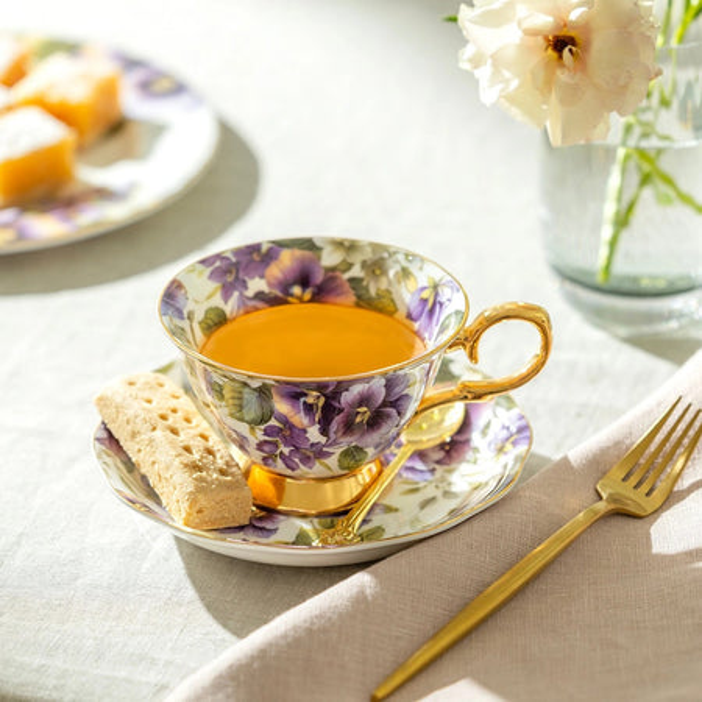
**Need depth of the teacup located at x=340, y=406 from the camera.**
54 cm

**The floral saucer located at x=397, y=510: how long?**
13 cm

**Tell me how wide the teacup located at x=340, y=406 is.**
9 cm

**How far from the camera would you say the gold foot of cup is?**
57 cm

